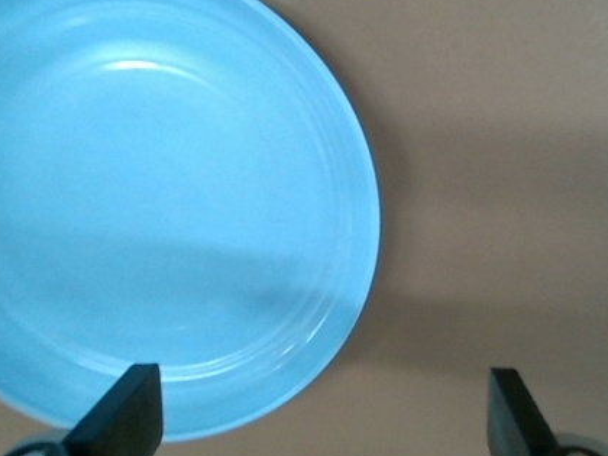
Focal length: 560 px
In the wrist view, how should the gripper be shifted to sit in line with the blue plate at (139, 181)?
84 mm left and 49 mm up

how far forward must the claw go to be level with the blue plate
77 mm

